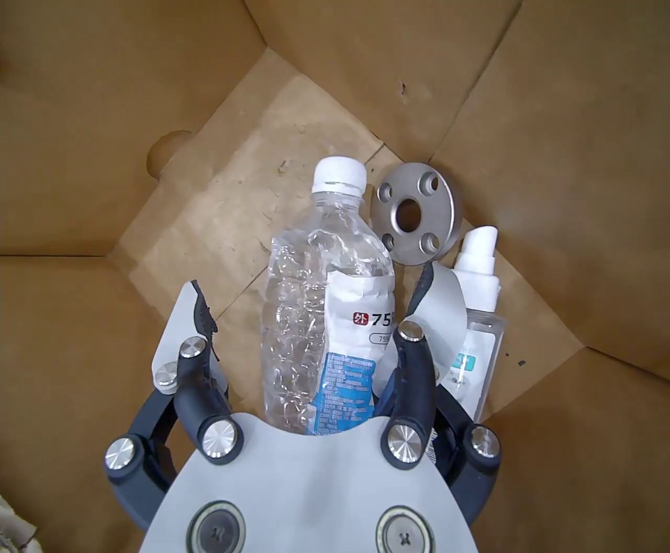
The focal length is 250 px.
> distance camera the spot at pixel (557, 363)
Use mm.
Maybe 147 millimetres.
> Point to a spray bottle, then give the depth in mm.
(478, 314), 131 millimetres
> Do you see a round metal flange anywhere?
Yes
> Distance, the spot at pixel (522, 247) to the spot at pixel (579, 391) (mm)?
Roughly 84 millimetres.
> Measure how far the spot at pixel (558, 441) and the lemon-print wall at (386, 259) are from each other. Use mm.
This photo doesn't show any lemon-print wall.
